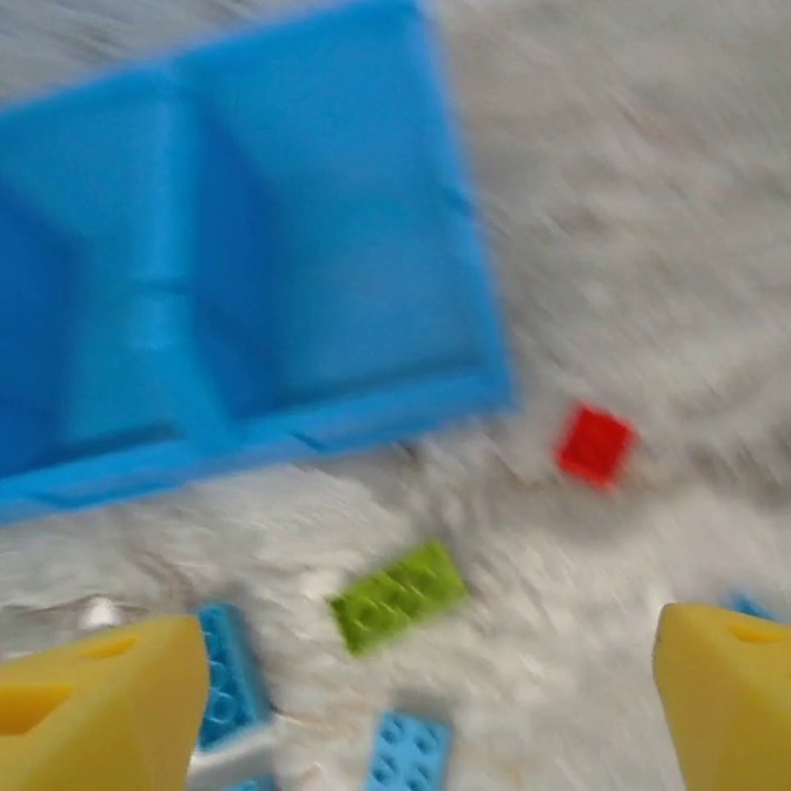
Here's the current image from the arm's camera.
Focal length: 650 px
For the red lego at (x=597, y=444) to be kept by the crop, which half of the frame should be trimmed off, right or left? left
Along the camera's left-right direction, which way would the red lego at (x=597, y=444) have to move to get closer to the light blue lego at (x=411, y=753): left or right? left
